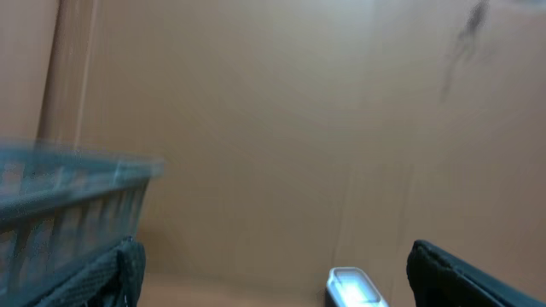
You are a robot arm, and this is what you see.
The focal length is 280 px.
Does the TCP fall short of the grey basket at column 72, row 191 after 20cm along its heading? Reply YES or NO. NO
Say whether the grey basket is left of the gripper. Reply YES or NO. YES
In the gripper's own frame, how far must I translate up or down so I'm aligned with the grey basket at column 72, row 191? down by 6.3cm
